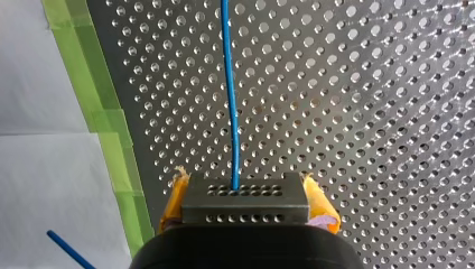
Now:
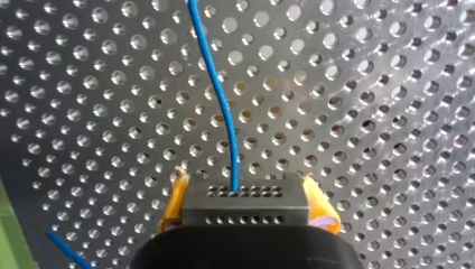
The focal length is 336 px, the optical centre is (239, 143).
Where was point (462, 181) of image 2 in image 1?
[468, 189]
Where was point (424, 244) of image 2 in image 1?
[440, 233]
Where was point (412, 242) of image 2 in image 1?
[432, 231]
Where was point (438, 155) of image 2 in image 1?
[450, 170]
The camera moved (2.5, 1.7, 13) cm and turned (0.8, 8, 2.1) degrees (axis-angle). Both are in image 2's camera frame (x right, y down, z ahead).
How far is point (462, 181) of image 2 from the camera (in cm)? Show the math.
Match in image 1: (468, 189)
Lens distortion: small
Without the rotation = (468, 189) rotated by (-0.8, -8, -2.1) degrees = (407, 183)
Shift in x = 407 - 462 = -55 px
Pixels from centre = 407 - 239 = 168 px
Depth = (focal length * move right - pixels from centre * move ahead) / shift = (336 * 2.5 - 168 * 13) / (-55) = (840 - 2184) / (-55) = -1344 / (-55) = 24.4 cm
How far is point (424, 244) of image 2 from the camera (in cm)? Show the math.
Match in image 1: (440, 233)
Lens distortion: small
Without the rotation = (440, 233) rotated by (-0.8, -8, -2.1) degrees = (384, 226)
Shift in x = 384 - 424 = -40 px
Pixels from centre = 384 - 239 = 145 px
Depth = (focal length * move right - pixels from centre * move ahead) / shift = (336 * 2.5 - 145 * 13) / (-40) = (840 - 1885) / (-40) = -1045 / (-40) = 26.1 cm
